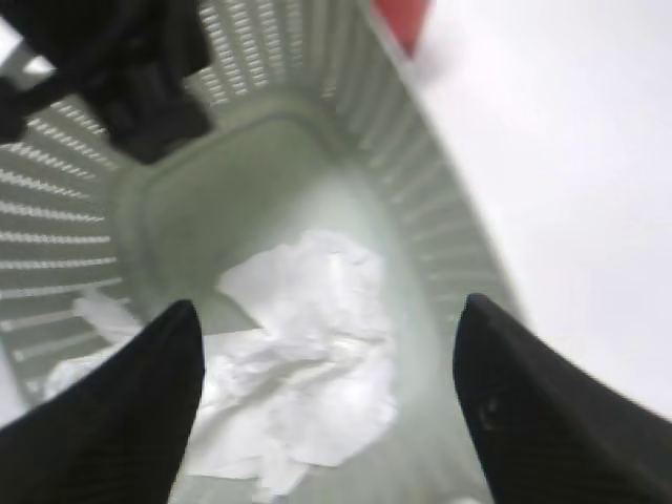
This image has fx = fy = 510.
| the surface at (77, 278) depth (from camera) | 25.5 cm |
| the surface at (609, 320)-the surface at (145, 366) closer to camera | The surface at (145, 366) |
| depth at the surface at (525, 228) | 28.7 cm |
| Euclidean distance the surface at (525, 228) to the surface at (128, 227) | 22.2 cm |
